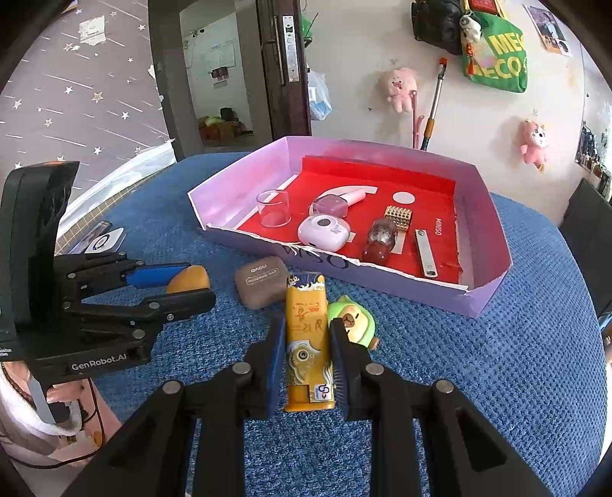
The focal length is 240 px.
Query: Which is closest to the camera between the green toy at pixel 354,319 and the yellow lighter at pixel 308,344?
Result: the yellow lighter
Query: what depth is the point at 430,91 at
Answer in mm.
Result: 745 mm
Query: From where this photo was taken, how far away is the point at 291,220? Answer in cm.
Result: 28 cm
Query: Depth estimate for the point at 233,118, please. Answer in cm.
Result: 347 cm
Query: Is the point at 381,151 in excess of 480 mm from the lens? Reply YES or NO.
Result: NO
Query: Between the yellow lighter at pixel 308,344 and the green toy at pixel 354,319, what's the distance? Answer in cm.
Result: 5 cm
